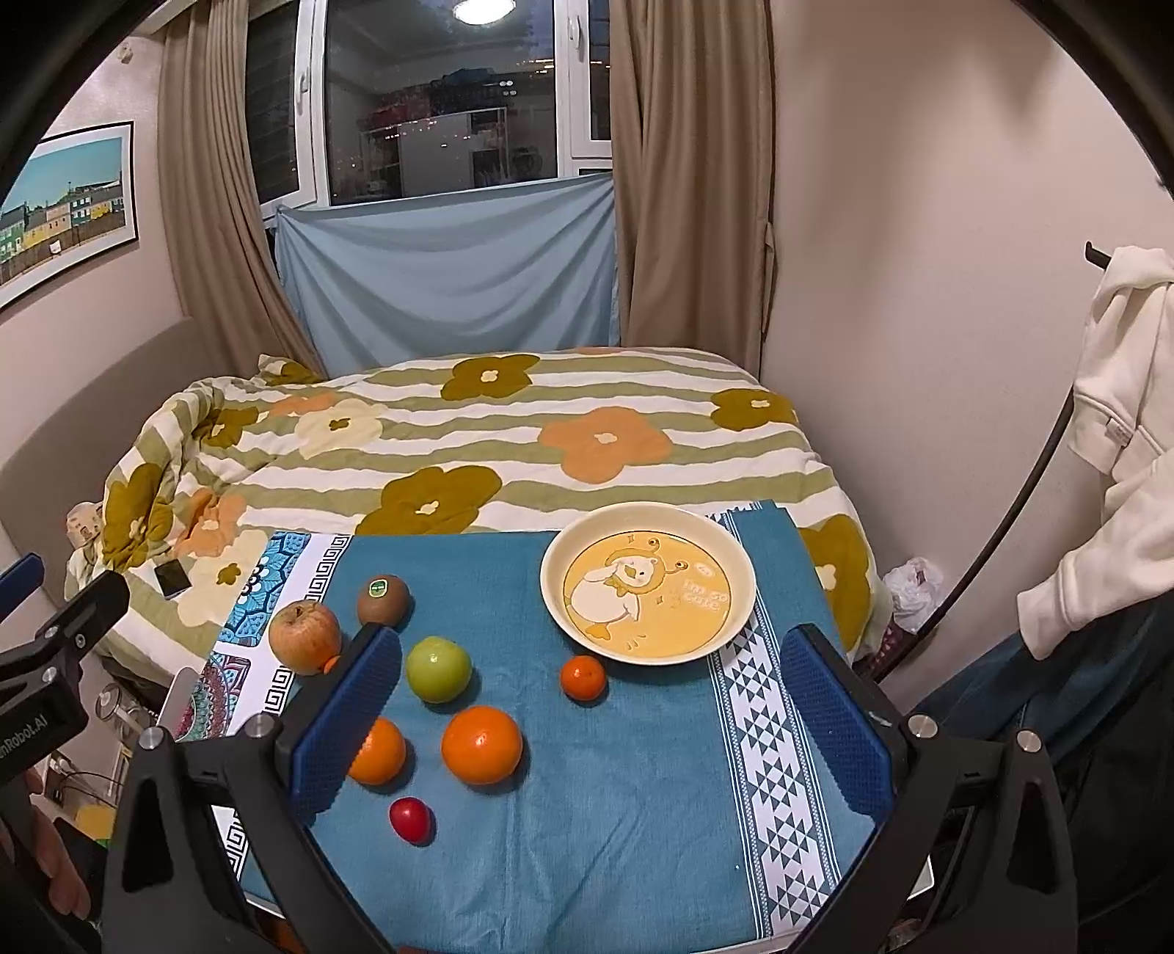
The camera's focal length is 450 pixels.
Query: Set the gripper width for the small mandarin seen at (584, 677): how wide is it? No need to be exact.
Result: About 4 cm.
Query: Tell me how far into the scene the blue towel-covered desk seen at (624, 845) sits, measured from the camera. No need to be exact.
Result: It's about 25 cm away.
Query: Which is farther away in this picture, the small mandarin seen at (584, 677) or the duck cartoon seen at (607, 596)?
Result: The duck cartoon is further away.
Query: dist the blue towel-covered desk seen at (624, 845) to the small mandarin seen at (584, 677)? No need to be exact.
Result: About 14 cm apart.
